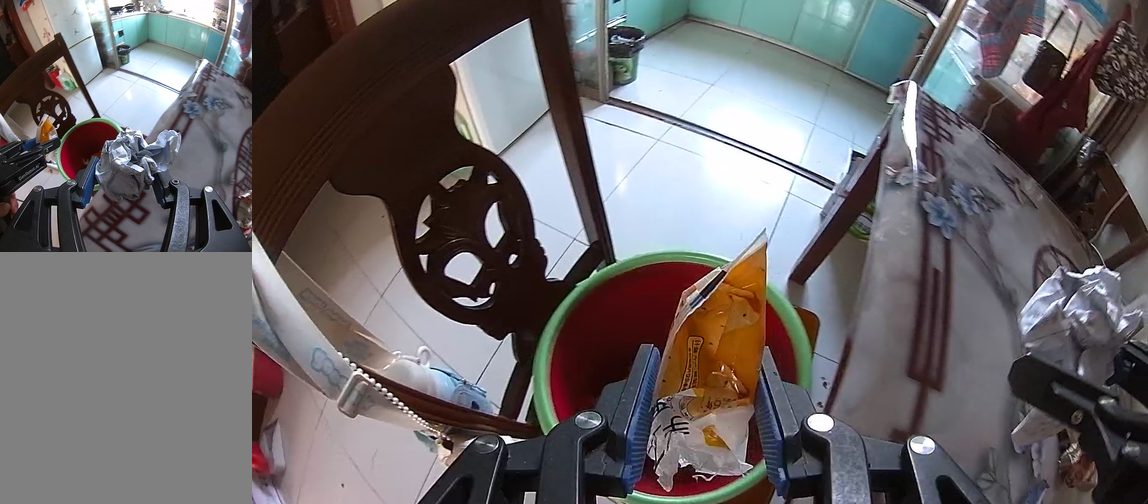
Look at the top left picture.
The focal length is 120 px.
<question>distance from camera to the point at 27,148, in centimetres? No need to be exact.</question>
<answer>15 centimetres</answer>
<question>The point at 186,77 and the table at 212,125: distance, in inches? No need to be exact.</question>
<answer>61 inches</answer>
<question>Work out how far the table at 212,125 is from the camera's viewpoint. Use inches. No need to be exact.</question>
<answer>11 inches</answer>
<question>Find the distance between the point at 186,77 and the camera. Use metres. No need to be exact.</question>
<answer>1.47 metres</answer>
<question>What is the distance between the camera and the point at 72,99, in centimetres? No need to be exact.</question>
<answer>145 centimetres</answer>
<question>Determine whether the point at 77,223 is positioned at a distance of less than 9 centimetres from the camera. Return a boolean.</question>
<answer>true</answer>
